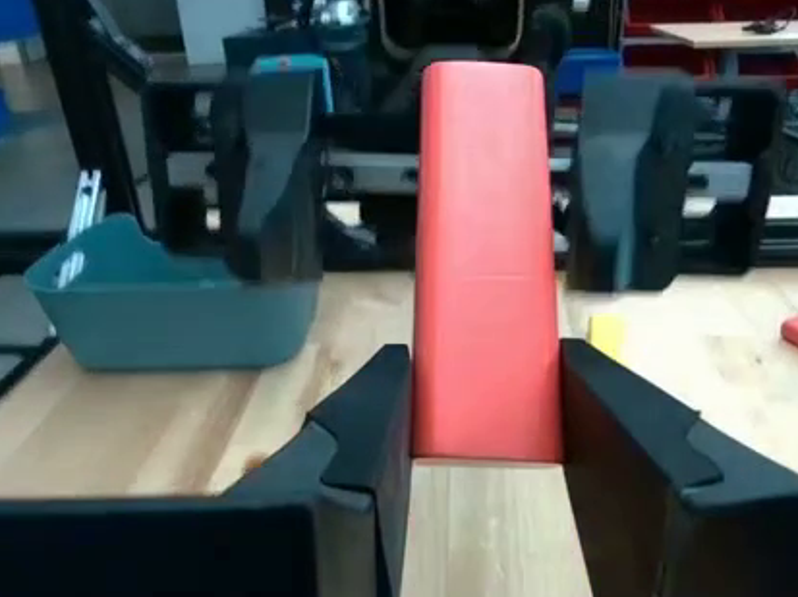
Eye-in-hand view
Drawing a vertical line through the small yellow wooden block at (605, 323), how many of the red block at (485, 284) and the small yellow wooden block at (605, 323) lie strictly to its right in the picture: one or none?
None.
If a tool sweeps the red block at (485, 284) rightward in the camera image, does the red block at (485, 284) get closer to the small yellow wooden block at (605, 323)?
Yes.
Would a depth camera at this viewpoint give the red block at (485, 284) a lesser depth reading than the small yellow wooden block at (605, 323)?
Yes.
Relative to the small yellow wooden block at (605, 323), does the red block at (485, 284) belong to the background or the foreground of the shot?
The foreground.
